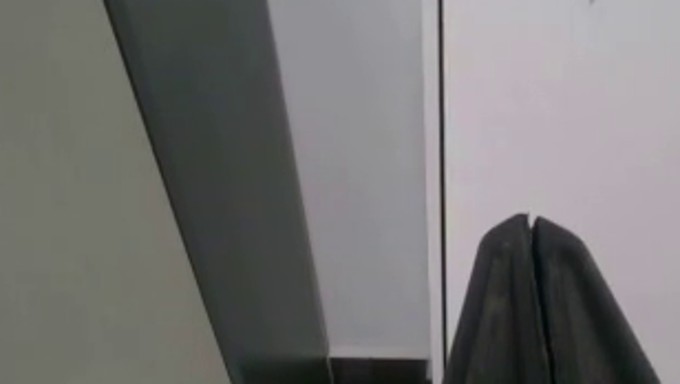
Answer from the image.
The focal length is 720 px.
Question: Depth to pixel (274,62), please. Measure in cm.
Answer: 75.6

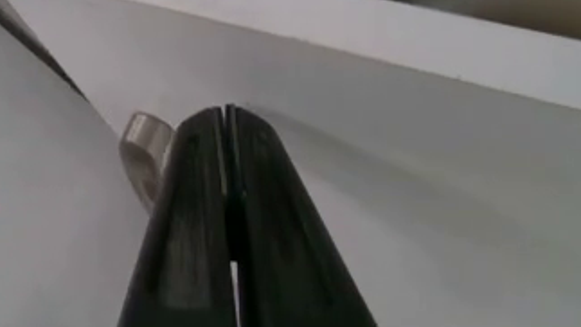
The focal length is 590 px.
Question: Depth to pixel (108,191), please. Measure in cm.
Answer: 94.4

